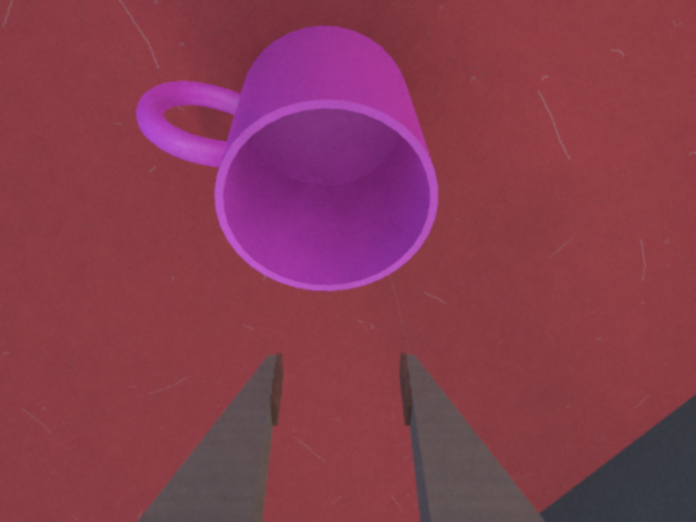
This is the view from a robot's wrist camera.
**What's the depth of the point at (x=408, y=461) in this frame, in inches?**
~18.5 in

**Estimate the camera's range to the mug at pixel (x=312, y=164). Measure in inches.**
~11.5 in

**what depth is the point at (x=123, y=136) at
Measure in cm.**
~28.3 cm

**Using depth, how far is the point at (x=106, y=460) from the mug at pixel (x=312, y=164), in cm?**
~31.8 cm

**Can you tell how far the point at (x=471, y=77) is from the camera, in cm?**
~27.2 cm

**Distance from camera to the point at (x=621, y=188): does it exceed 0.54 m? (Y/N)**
N

